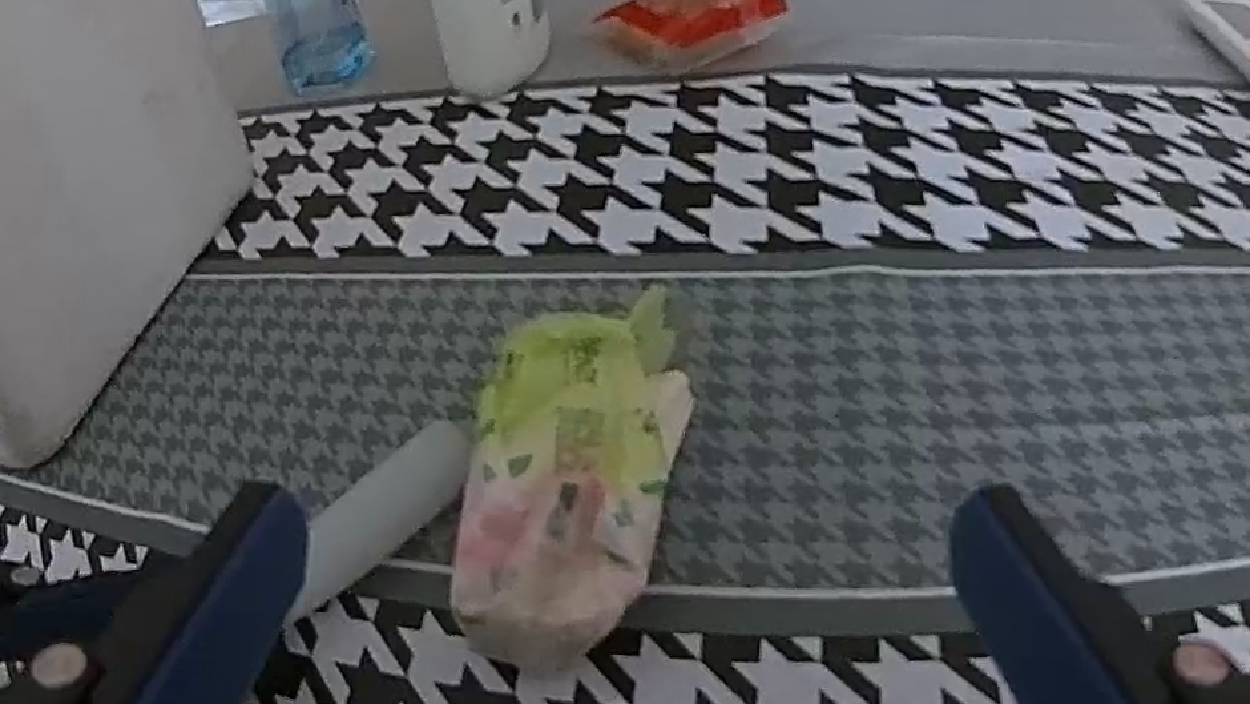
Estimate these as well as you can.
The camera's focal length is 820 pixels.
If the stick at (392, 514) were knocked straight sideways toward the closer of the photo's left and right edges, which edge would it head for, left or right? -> left
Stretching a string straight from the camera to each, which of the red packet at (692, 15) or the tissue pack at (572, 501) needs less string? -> the tissue pack
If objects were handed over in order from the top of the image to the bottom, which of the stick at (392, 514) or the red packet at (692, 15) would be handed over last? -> the stick
